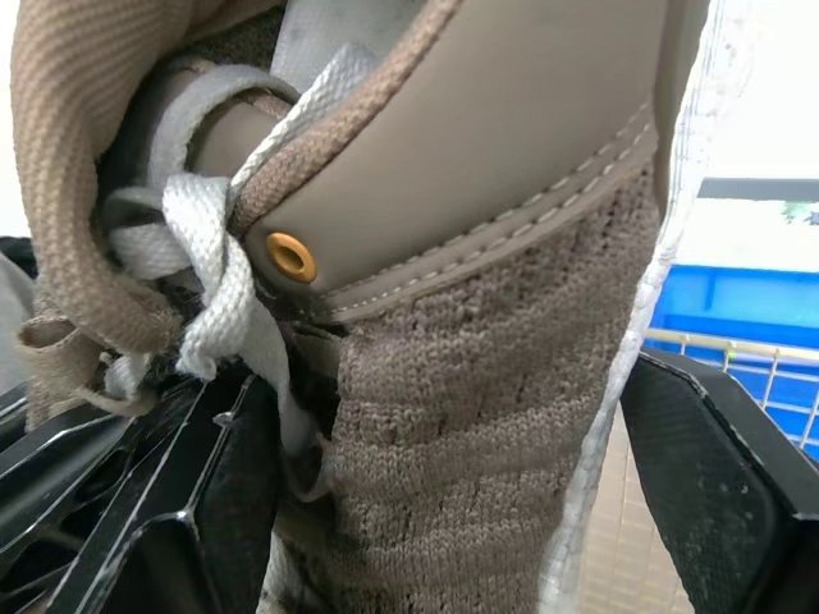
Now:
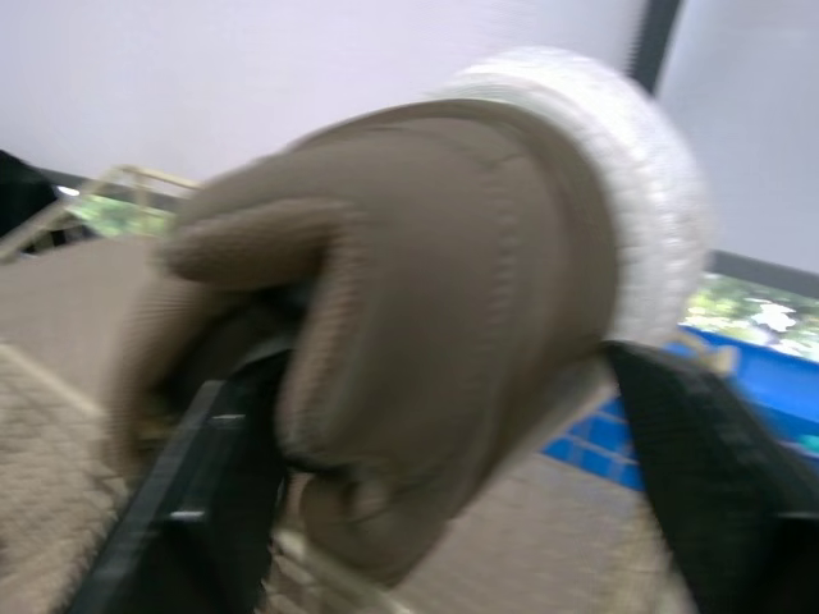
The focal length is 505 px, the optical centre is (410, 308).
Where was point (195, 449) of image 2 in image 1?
on the gripper
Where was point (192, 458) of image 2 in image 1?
on the gripper
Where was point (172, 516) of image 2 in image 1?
on the gripper
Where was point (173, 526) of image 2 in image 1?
on the gripper
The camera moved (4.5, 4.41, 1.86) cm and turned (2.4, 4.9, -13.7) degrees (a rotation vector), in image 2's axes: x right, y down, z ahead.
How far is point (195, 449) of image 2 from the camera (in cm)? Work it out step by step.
Match in image 1: it moves with the camera, so can't triangulate
Depth ~ 6.7 cm
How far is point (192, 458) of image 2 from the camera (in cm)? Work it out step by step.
Match in image 1: it moves with the camera, so can't triangulate
Depth ~ 6.6 cm
